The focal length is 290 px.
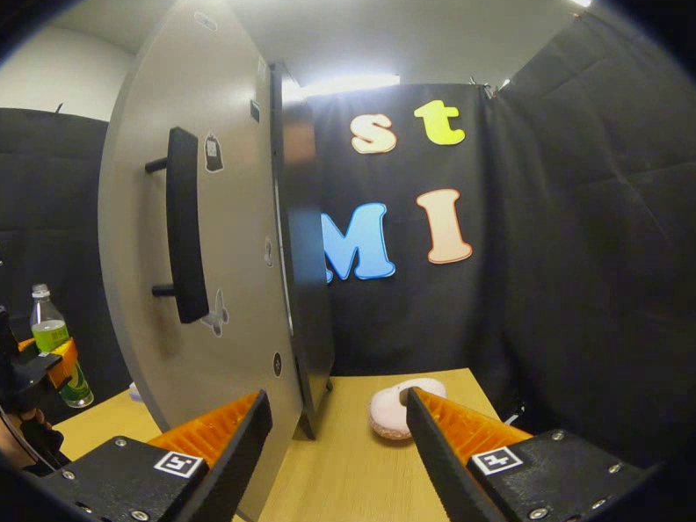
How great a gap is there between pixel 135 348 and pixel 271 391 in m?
0.265

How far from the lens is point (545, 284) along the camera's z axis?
717mm

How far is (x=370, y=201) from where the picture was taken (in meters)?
1.035

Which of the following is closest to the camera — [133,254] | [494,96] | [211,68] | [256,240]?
[133,254]

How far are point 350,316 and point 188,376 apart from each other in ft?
2.672

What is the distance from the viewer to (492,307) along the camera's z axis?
917 mm

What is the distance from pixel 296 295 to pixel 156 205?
0.332 meters

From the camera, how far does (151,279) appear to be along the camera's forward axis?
6.09 inches

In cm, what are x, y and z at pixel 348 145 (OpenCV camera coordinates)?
(0.6, -55.0, 108.9)

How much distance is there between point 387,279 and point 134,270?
887mm

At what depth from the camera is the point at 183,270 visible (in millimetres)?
150

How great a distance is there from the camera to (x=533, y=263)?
77.5cm

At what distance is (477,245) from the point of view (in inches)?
37.49

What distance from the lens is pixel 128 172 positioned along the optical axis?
132 mm

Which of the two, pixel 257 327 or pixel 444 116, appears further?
pixel 444 116

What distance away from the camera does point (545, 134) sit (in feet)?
2.235

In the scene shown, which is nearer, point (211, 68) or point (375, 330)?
point (211, 68)

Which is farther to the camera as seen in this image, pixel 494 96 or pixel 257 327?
pixel 494 96

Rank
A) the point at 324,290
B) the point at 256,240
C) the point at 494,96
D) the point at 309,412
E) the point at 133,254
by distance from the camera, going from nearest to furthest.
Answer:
the point at 133,254 → the point at 256,240 → the point at 309,412 → the point at 324,290 → the point at 494,96

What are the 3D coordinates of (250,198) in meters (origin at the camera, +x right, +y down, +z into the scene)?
(-0.129, -0.096, 0.352)

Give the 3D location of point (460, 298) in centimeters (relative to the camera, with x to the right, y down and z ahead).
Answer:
(40.4, 14.9, 94.0)

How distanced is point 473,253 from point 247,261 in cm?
85.1

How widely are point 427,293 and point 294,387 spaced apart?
64.2cm
